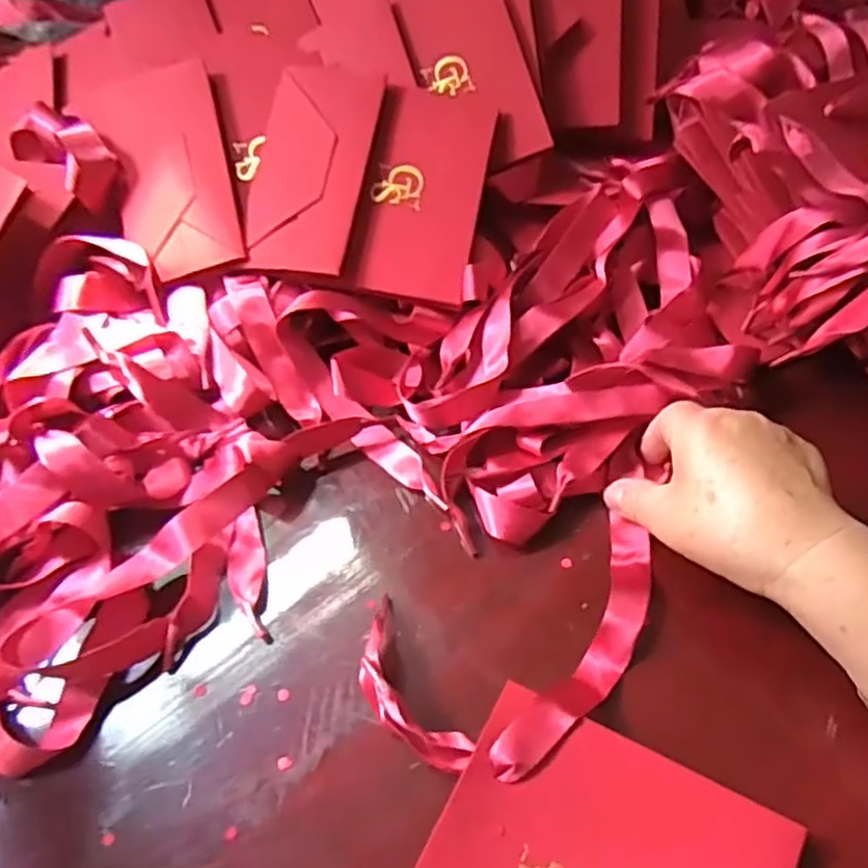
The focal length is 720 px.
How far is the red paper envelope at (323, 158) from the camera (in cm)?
43.6
